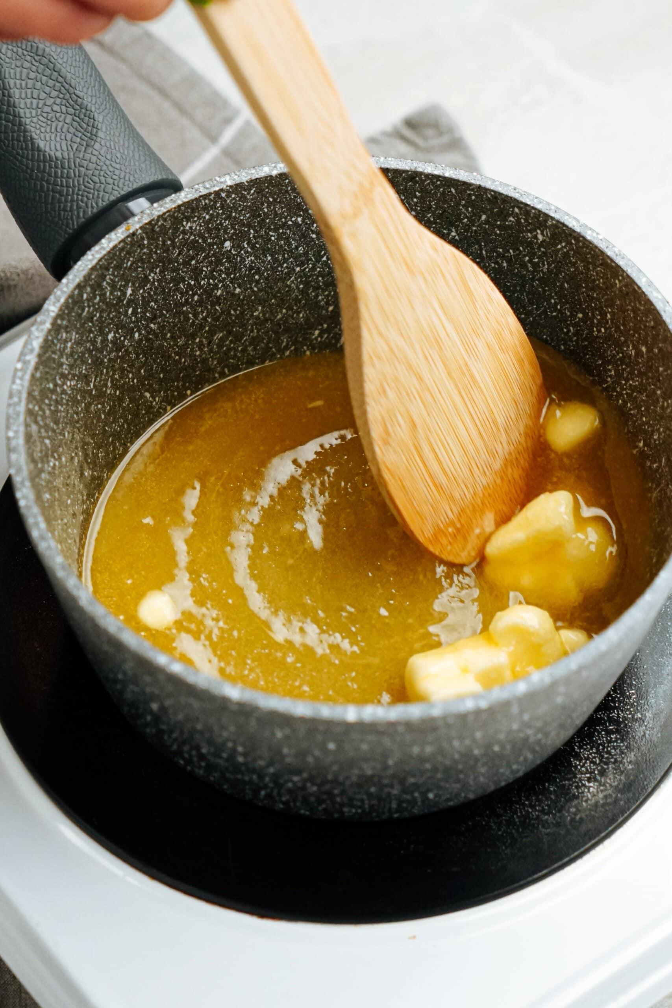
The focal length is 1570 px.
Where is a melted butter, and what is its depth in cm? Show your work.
Location: (316, 539)
Opposite edges: (87, 543), (647, 531)
Size in the image = sqrt((647 - 87)^2 + (543 - 531)^2) = 560 px
Actual size ≈ 14.5 cm
Depth = focal length * actual size / size in the image = 1570 * 14.5 / 560 = 40.7 cm
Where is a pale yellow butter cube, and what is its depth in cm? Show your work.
Location: (487, 657)
Opposite edges: (406, 688), (579, 631)
Size in the image = sqrt((579 - 406)^2 + (688 - 631)^2) = 182 px
Actual size ≈ 4.1 cm
Depth = focal length * actual size / size in the image = 1570 * 4.1 / 182 = 35.4 cm
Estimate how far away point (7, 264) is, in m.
0.461
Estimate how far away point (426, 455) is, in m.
0.386
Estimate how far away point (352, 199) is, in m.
0.357
